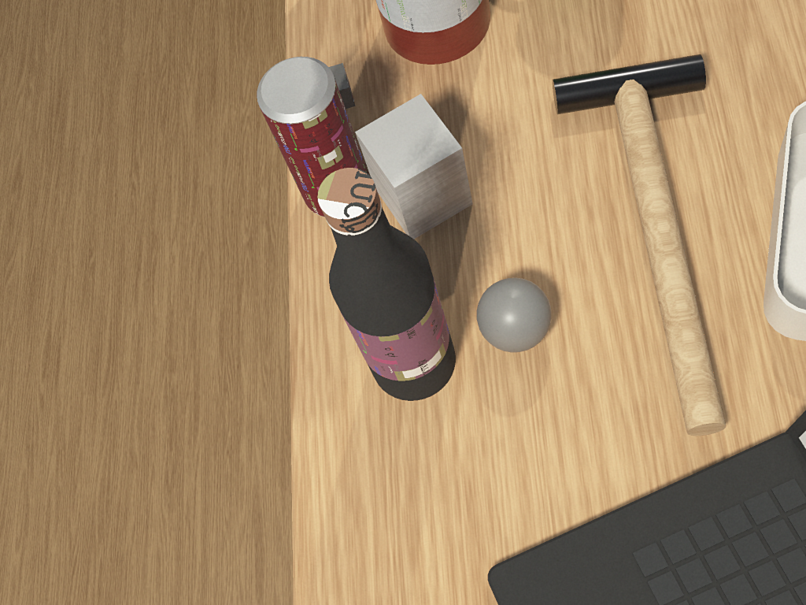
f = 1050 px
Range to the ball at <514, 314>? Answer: about 27.0 inches
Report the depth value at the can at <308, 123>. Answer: about 26.8 inches
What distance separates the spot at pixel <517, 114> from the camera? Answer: about 31.9 inches
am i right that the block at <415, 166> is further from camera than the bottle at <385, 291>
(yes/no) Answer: yes
